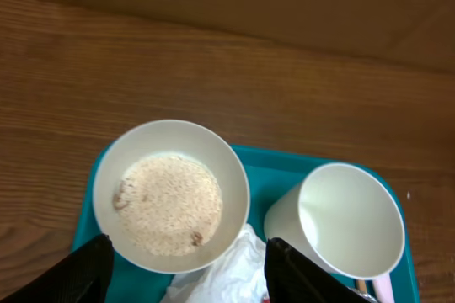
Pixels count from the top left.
Operator: Laying a cloth over one half of the frame, right or left, which half leaves the cup near (334,217) covered?
Robot: right
Operator: To measure how far the cup near (334,217) is from the gripper, holding the tape's zero end at the cup near (334,217), which way would the tape run as seen from the camera, left or right?
Robot: left
